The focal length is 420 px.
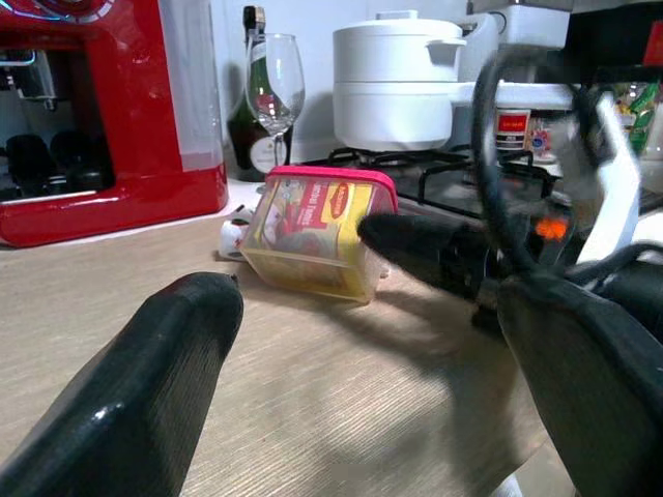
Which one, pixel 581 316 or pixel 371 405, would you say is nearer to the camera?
pixel 581 316

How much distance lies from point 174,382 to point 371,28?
58.2cm

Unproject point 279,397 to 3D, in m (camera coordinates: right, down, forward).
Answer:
(-0.026, 0.066, 0.188)

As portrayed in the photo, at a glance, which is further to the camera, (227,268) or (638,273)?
(227,268)

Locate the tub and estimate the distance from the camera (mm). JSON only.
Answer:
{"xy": [316, 233], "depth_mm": 255}

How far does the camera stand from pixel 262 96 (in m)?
0.566

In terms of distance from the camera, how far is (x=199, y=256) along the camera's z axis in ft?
1.153

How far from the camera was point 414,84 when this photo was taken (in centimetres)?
56.8

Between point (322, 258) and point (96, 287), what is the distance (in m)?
0.173

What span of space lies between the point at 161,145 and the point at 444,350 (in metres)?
0.349

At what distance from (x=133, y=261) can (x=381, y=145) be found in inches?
14.95

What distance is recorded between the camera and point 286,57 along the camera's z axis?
57.5cm

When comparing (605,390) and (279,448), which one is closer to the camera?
(605,390)

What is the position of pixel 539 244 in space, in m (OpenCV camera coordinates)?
(0.087, -0.002, 0.179)

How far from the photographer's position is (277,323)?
0.805 ft

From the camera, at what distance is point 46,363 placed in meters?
0.216

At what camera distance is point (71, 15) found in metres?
0.352

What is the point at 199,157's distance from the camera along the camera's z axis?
1.493ft
